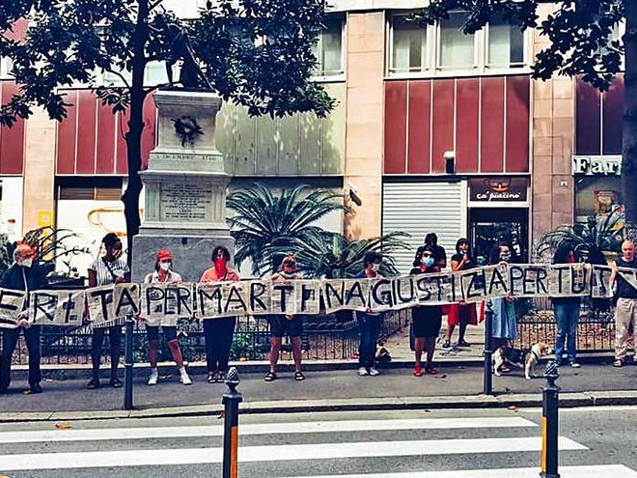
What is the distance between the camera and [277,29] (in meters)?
16.8

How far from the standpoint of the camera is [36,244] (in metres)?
14.4

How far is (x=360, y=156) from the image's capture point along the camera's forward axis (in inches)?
907

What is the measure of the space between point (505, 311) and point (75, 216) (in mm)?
17453

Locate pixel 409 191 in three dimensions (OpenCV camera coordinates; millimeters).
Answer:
(2672, -1385, 22982)

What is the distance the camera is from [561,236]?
18.8 meters

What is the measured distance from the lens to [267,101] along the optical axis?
59.2 feet

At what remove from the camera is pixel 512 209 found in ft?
73.2

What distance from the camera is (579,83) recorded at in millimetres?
21670

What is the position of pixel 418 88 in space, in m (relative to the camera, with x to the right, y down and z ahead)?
(2.91, -4.39, 22.88)

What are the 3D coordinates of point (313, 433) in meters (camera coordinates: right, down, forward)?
(-0.05, 1.95, 7.88)

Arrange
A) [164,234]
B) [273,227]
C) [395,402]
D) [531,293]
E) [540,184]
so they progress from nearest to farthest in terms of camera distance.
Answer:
[395,402] → [531,293] → [164,234] → [273,227] → [540,184]

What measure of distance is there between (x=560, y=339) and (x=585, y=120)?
40.0ft

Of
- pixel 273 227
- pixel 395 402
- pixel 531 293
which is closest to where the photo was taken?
pixel 395 402

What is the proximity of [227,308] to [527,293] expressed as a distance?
4.14 meters

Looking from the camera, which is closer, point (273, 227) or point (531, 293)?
point (531, 293)

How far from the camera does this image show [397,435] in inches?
305

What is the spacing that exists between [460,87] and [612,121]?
4277mm

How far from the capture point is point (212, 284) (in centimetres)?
1036

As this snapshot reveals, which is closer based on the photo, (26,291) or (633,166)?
(26,291)

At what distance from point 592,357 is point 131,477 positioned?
25.2ft

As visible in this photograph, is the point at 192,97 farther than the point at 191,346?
Yes

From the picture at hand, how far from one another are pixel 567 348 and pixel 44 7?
11580mm
